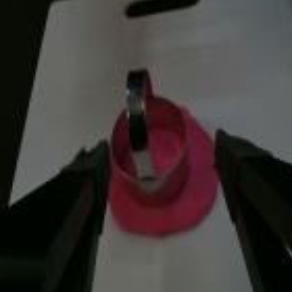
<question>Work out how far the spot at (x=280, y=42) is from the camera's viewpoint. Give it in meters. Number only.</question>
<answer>0.309</answer>
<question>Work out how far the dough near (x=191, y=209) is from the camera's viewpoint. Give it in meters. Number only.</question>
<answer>0.260</answer>
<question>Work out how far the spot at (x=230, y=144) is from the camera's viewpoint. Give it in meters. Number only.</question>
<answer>0.126</answer>
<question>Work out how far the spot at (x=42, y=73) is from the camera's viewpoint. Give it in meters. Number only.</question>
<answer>0.364</answer>
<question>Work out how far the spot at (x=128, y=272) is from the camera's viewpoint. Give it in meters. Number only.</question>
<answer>0.253</answer>
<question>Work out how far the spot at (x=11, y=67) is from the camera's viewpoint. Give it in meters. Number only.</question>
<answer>0.378</answer>
